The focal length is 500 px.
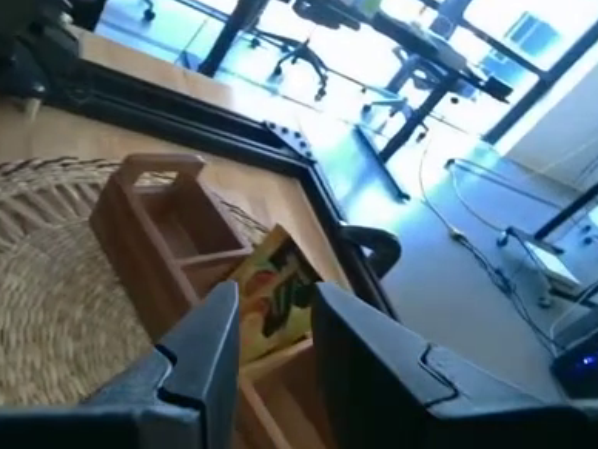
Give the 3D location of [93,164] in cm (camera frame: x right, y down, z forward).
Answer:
(-17.2, -5.0, 39.8)

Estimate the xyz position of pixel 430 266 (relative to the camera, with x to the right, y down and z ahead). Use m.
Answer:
(0.663, 0.212, 2.678)

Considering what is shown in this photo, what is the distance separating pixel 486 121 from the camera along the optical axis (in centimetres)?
476.8

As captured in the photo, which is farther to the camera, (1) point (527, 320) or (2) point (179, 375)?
(1) point (527, 320)

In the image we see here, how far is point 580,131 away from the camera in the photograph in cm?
486.9

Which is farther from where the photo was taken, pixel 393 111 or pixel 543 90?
pixel 543 90

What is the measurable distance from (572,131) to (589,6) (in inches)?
41.62

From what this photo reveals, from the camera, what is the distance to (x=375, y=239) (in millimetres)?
535

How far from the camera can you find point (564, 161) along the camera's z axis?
499.9 cm

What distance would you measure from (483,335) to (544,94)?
10.455ft

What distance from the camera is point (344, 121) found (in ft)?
11.64

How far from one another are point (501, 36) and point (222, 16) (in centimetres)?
253.1

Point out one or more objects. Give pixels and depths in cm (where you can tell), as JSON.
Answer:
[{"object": "yellow-orange sachet", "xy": [276, 264], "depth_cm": 33.1}, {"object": "wooden divided tray", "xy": [173, 230]}]

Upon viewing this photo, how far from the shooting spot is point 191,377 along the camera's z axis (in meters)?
0.06

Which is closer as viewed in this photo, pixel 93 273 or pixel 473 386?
pixel 473 386

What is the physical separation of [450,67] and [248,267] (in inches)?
97.88

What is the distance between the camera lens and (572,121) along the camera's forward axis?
478.7 centimetres

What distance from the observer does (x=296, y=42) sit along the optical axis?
11.844 ft
